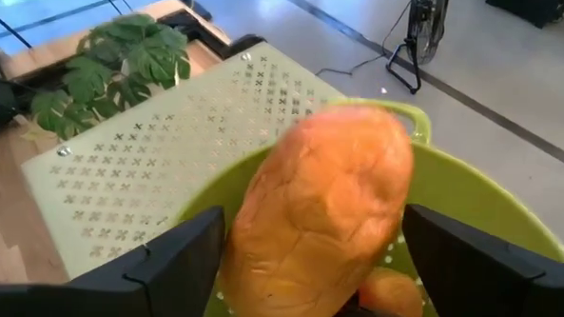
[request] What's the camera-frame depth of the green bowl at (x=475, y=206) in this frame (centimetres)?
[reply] about 13.3 cm
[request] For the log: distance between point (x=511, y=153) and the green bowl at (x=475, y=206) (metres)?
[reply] about 1.590 m
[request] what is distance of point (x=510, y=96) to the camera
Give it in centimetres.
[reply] about 160.1 cm
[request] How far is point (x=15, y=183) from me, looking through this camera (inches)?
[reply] about 16.1 in
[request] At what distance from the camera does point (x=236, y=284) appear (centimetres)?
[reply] about 9.8 cm
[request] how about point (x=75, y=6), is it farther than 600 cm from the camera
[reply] no
